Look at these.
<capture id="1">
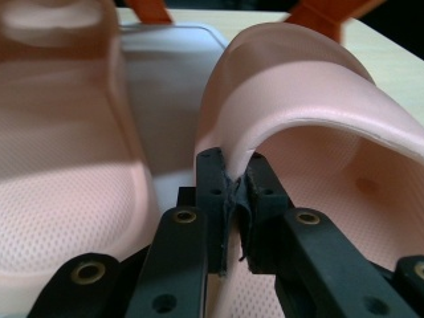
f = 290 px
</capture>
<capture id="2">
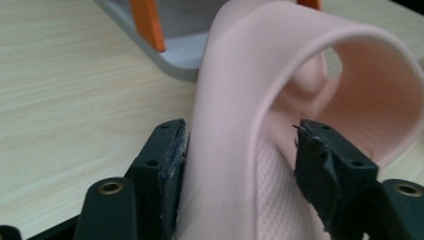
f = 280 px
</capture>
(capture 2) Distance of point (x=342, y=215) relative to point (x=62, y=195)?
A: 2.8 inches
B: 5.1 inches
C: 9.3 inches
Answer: B
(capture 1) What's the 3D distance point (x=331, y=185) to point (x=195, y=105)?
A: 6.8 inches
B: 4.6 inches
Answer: B
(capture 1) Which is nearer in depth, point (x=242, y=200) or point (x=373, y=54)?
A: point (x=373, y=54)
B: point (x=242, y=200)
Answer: B
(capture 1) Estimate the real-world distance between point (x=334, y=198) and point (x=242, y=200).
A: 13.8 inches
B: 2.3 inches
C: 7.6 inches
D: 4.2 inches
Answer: D
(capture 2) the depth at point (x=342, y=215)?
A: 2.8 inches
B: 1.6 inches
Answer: A
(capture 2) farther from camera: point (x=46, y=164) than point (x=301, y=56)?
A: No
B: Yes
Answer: B
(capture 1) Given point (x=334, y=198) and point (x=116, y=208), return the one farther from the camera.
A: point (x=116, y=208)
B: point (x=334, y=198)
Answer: B
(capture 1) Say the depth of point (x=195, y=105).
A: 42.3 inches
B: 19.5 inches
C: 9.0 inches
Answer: C
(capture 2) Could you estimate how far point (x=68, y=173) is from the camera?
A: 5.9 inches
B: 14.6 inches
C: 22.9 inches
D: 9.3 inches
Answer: A
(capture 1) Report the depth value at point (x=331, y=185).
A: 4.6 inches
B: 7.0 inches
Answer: B
